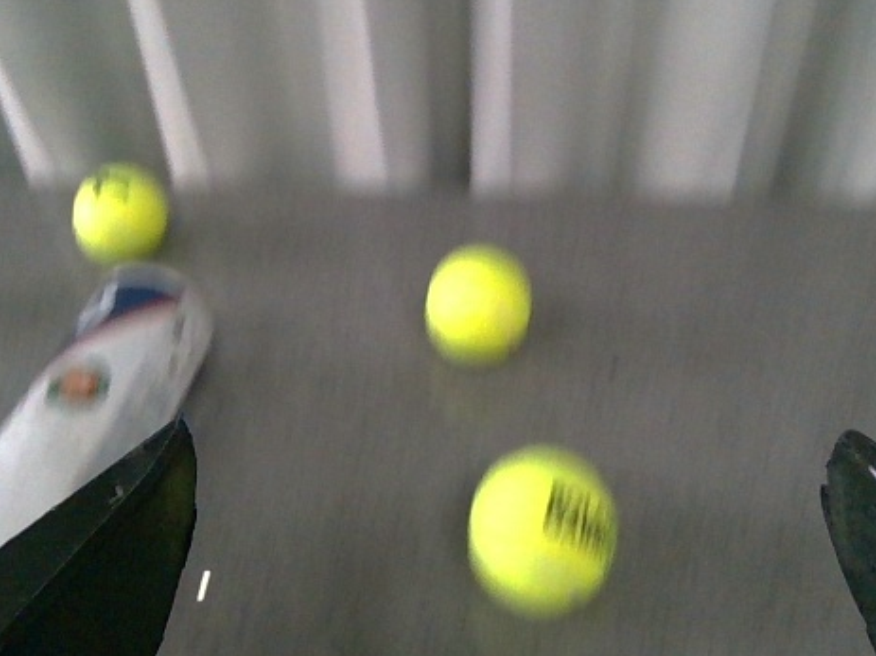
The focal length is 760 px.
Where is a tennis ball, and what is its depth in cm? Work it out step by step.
Position in the image: (542, 515)
Opposite edges: (470, 531), (615, 531)
Apparent size = 615 - 470 = 145 px
Real size ≈ 6.5 cm
Depth = focal length × real size / apparent size = 760 × 6.5 / 145 = 34.1 cm
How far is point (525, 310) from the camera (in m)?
0.485
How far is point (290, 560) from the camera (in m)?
0.379
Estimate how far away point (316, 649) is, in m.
0.343
